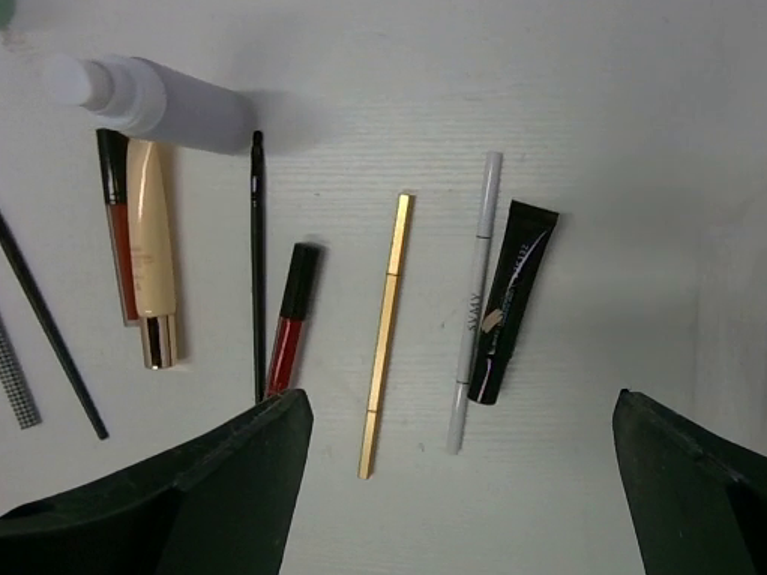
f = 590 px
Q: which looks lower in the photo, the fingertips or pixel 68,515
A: pixel 68,515
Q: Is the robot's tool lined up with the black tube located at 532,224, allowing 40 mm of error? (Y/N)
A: N
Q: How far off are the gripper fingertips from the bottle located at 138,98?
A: 169 mm
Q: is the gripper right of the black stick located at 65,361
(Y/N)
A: Y
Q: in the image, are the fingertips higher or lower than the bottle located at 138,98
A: lower
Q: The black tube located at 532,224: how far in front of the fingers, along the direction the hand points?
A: 132 mm
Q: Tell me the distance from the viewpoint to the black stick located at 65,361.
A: 338 mm
